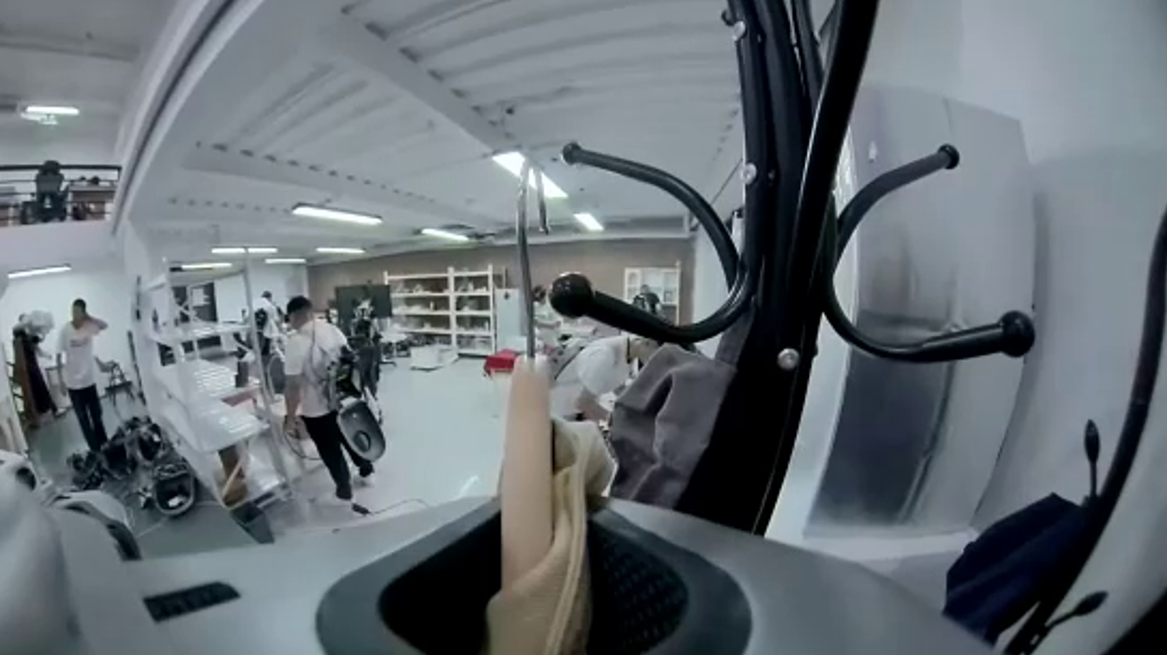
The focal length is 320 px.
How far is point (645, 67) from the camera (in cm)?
151.4
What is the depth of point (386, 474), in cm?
260.3
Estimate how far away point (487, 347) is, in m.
5.29
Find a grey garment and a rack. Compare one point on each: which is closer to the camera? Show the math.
Grey garment: pixel (667, 412), depth ≈ 21.5 cm
Rack: pixel (440, 309), depth ≈ 515.2 cm
Comparison: 21.5 < 515.2
Closer to the camera: grey garment
